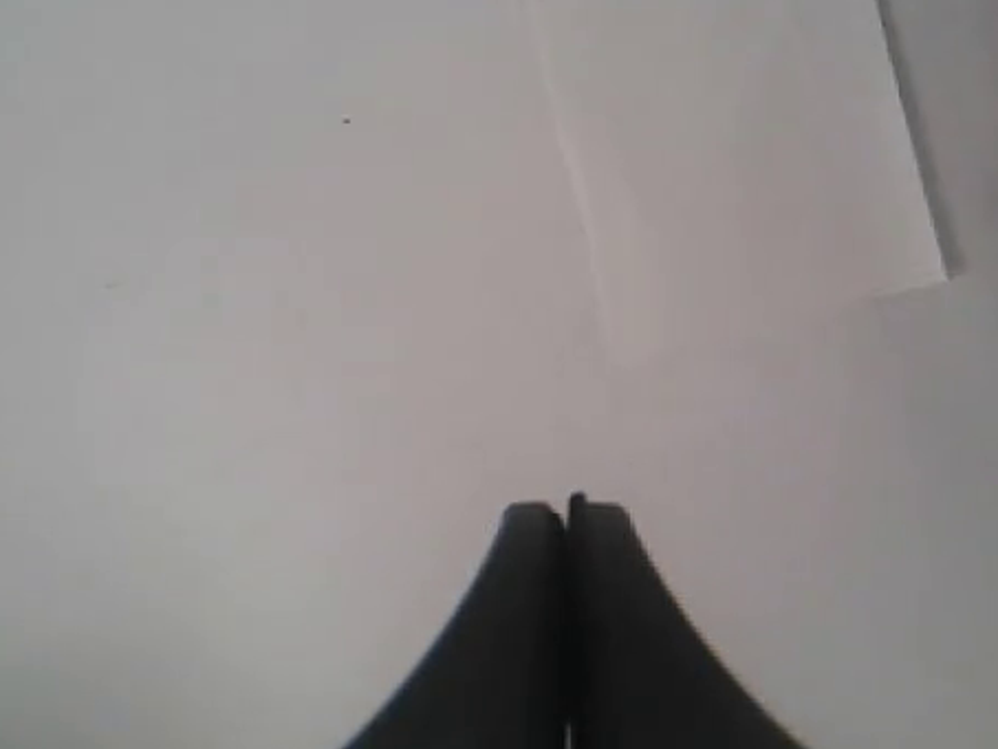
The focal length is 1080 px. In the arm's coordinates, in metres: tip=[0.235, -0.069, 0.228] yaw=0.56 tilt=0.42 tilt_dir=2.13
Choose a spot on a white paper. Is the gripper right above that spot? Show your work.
White paper: at (736, 135)
Spot straight below the gripper: (551, 435)
Gap right in the picture ~ 0.058 m
Gap up in the picture ~ 0.095 m
Picture right, in the arm's axes = (cos(yaw), sin(yaw)) = (cos(0.56), sin(0.56)) = (0.847, 0.531)
Picture up, in the arm's axes = (-sin(yaw), cos(yaw)) = (-0.531, 0.847)
Move = gap right * picture right + gap up * picture up = 0.058 * (0.847, 0.531) + 0.095 * (-0.531, 0.847) = (-0.001, 0.111) m
New position = tip + move = (0.235, -0.069) + (-0.001, 0.111) = (0.234, 0.042) m
Length of the move = sqrt((-0.001)**2 + 0.111**2) = 0.111 m
Lined up (within 0.02 m)? 0.111 >= 0.02, so no
